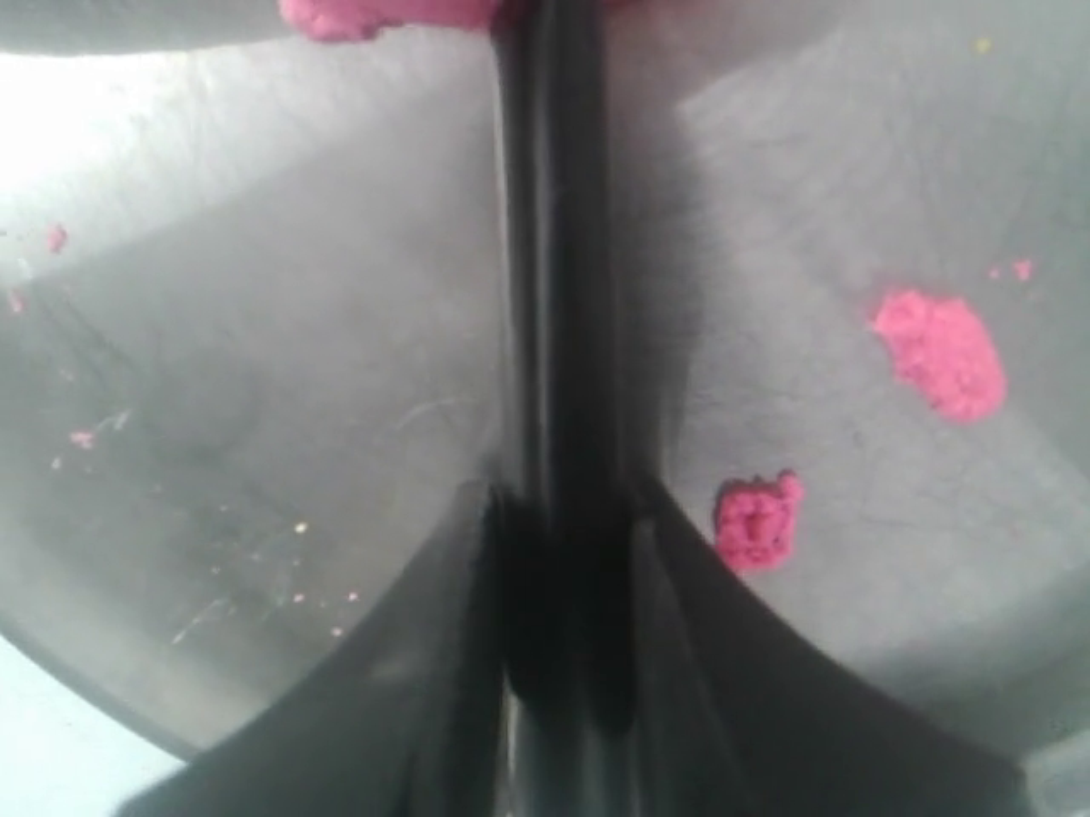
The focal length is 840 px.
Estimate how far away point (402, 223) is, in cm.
11.6
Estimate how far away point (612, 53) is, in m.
0.111
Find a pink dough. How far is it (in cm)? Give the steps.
Location: (940, 348)
Endpoints: (910, 289), (975, 419)
Span in pixels = sqrt((975 - 910)^2 + (419 - 289)^2) = 145 px
Actual span ≈ 2.0 cm
Distance from the camera = focal length * actual span / span in pixels = 840 * 2.0 / 145 = 11.6 cm
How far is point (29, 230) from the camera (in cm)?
12.1
